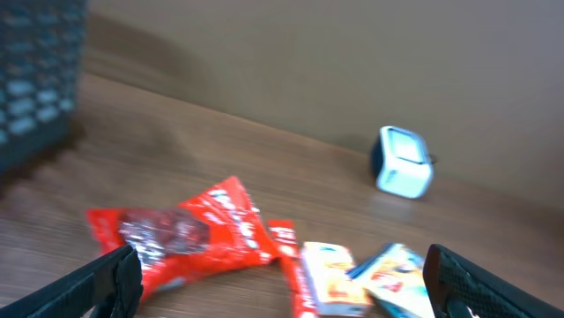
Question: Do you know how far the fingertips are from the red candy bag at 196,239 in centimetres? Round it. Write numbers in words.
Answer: Nineteen centimetres.

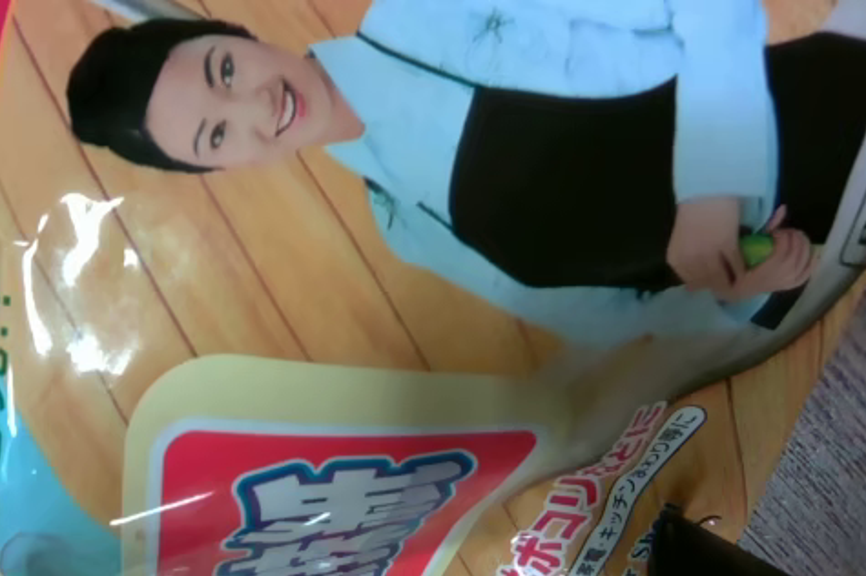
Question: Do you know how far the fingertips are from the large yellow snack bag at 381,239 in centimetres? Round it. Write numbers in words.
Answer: Six centimetres.

